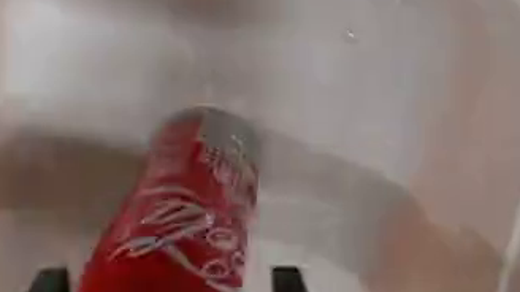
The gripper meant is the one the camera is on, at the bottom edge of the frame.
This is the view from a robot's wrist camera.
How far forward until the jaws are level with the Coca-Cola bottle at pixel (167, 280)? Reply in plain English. Measured along the approach axis, the fingertips are short of the Coca-Cola bottle at pixel (167, 280) by 0.9 centimeters.
